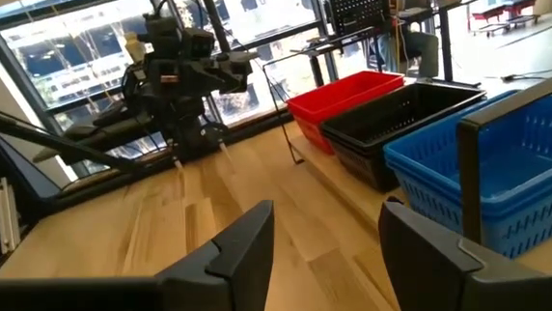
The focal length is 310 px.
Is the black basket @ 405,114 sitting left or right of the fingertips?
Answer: right
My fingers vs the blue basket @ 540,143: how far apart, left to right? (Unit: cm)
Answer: right 22.9 cm
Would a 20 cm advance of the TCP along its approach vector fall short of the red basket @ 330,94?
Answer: yes
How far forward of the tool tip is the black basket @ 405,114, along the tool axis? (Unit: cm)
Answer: roughly 32.9 cm
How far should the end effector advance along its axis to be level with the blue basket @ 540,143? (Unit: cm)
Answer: roughly 20.0 cm
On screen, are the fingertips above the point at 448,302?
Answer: yes
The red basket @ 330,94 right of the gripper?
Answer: yes
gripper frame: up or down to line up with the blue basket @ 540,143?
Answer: down
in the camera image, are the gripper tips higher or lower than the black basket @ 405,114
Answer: lower
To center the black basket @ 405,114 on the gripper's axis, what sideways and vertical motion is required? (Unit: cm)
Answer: right 13.5 cm; down 3.8 cm
